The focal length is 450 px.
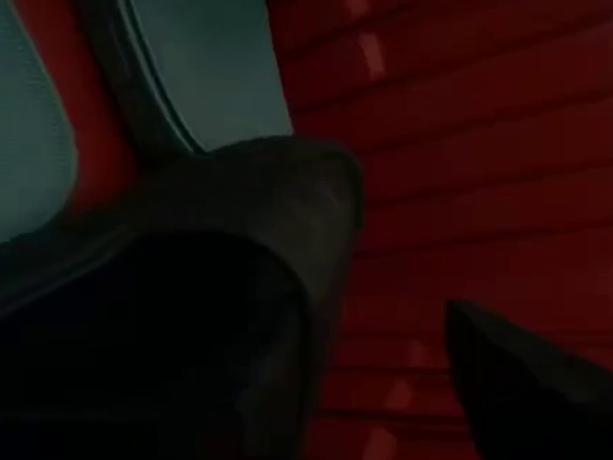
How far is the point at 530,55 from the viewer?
0.20 m

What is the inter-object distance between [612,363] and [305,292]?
0.537ft

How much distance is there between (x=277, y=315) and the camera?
92 mm

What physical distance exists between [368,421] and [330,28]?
0.20 meters

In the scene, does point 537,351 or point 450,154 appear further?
point 450,154

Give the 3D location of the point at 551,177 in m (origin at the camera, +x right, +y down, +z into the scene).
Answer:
(0.122, -0.026, 0.218)

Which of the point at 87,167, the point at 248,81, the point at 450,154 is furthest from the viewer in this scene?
the point at 450,154

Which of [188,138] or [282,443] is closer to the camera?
[282,443]

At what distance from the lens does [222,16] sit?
197 millimetres

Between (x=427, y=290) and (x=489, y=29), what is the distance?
141mm

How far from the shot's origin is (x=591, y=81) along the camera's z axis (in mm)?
194

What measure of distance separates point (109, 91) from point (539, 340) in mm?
162

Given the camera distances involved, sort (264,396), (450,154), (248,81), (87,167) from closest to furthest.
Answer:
1. (264,396)
2. (87,167)
3. (248,81)
4. (450,154)

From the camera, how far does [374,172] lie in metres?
0.26

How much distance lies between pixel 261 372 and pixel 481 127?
0.643 feet

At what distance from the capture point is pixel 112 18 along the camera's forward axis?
0.16 m

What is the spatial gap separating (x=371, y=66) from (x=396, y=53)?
0.01m

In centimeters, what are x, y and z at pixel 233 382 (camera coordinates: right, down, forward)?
(-1.0, 2.2, 6.5)

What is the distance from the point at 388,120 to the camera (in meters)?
0.24

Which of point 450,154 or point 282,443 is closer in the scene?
point 282,443

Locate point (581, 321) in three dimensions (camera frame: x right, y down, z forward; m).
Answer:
(0.136, 0.045, 0.213)

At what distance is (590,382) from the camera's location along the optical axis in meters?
0.06

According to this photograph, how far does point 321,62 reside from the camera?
0.809ft
